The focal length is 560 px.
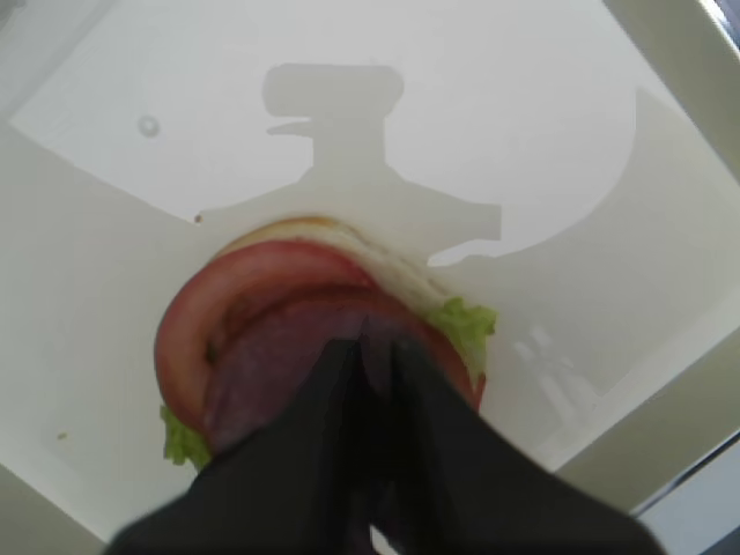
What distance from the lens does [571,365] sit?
18.6 centimetres

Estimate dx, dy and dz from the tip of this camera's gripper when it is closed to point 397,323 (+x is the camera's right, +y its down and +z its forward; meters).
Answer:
(0.005, -0.010, 0.021)

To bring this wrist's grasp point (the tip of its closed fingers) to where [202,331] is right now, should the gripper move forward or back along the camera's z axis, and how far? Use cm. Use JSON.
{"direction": "forward", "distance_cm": 2.9}

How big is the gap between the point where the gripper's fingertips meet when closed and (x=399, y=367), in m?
0.021

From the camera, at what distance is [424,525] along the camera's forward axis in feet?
0.223

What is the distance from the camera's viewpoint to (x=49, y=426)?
0.184 meters

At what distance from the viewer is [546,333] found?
182 mm

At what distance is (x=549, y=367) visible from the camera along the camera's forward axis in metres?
0.186

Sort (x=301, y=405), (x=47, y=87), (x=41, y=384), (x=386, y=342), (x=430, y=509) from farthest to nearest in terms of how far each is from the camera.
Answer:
(x=41, y=384) → (x=47, y=87) → (x=386, y=342) → (x=301, y=405) → (x=430, y=509)

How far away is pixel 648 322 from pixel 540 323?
35 mm

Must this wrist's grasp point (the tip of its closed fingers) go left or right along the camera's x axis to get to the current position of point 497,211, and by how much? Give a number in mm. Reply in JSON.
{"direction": "right", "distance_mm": 37}

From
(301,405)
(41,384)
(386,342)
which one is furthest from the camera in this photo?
(41,384)

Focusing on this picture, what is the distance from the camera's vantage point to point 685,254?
0.177 metres

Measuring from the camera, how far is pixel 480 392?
162 millimetres

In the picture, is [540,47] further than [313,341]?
Yes

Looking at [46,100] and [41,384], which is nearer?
[46,100]

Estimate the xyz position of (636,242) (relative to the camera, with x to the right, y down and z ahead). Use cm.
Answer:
(8.2, -0.3, 17.6)

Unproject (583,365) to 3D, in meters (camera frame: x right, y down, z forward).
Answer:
(0.069, 0.037, 0.186)

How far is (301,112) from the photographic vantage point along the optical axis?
0.527ft

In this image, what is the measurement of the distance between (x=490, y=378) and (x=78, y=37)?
157 millimetres

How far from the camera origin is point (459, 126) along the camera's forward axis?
164mm

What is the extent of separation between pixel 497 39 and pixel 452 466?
0.409 feet

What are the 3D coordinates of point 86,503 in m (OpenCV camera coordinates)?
(-0.096, 0.085, 0.192)

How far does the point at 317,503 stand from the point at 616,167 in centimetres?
14.3

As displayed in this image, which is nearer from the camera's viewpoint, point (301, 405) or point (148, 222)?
point (301, 405)

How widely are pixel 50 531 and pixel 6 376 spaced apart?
5.4 cm

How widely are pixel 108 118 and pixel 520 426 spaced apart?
160 mm
